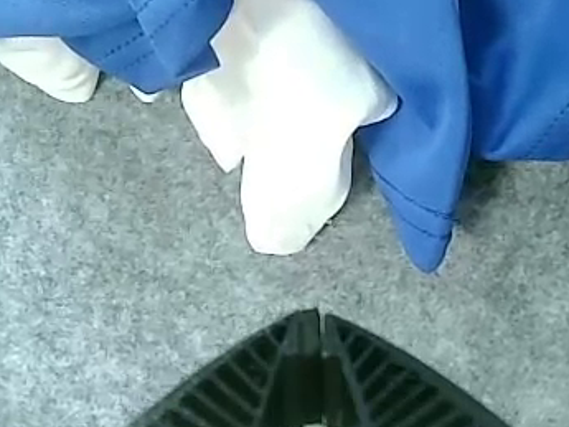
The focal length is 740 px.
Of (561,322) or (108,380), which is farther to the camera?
(108,380)

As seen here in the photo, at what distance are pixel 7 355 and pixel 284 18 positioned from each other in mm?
184

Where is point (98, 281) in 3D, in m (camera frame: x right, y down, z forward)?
(-0.070, 0.026, 0.292)

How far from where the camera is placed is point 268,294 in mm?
266

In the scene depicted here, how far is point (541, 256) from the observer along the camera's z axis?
0.229 m

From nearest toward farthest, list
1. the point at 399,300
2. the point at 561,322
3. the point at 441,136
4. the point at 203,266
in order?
1. the point at 441,136
2. the point at 561,322
3. the point at 399,300
4. the point at 203,266

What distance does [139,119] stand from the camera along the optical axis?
0.931 ft

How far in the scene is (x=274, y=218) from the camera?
0.236 meters

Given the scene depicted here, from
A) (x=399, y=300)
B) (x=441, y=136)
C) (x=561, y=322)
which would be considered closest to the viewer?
(x=441, y=136)

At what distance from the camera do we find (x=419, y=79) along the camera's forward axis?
196mm

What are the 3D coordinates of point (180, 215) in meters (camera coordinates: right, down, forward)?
(-0.038, 0.001, 0.278)

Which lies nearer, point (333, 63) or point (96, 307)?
point (333, 63)

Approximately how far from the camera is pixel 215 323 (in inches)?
10.81

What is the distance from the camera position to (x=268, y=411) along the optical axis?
0.109m

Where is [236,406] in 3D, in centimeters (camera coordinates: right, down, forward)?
(-0.7, 2.7, 10.7)

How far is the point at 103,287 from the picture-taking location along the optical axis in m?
0.292

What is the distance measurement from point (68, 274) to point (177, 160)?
0.209 ft

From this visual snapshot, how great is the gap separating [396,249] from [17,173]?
0.509 ft

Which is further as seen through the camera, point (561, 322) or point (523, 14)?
point (561, 322)

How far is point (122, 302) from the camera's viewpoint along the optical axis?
0.946ft

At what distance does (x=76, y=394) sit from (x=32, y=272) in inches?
1.98

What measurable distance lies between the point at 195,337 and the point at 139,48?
0.354 ft

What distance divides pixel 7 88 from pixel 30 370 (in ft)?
0.363
